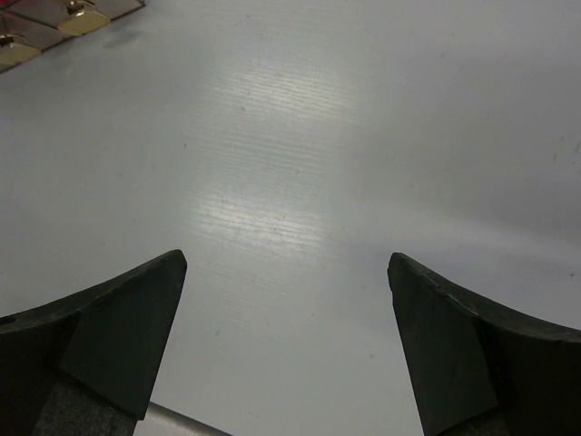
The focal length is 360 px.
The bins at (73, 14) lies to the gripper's left.
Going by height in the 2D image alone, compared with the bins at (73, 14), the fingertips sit lower.
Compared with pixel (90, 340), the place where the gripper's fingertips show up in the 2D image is higher.
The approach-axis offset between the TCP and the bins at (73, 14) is 8.6 in.
